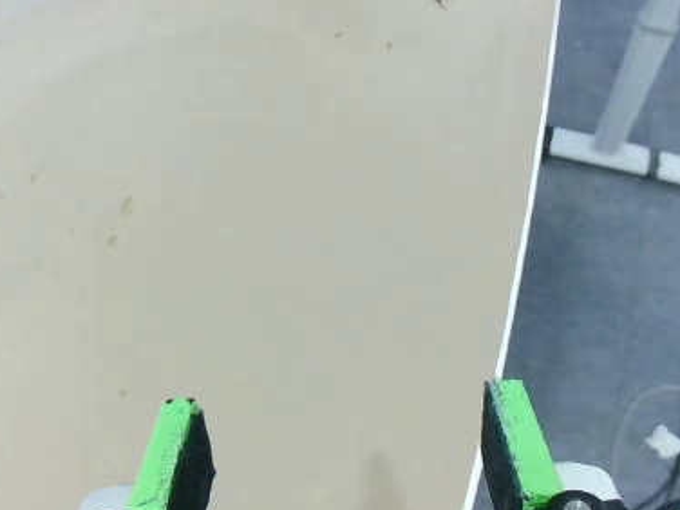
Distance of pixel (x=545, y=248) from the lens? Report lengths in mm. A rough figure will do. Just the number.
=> 1236
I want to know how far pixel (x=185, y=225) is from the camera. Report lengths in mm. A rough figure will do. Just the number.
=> 361
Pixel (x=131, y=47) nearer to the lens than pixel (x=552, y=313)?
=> yes
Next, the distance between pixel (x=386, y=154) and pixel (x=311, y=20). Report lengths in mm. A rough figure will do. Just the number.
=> 109
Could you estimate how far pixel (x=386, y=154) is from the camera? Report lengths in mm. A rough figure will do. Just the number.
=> 356
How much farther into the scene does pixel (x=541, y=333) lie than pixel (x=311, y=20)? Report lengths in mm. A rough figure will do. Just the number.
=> 793
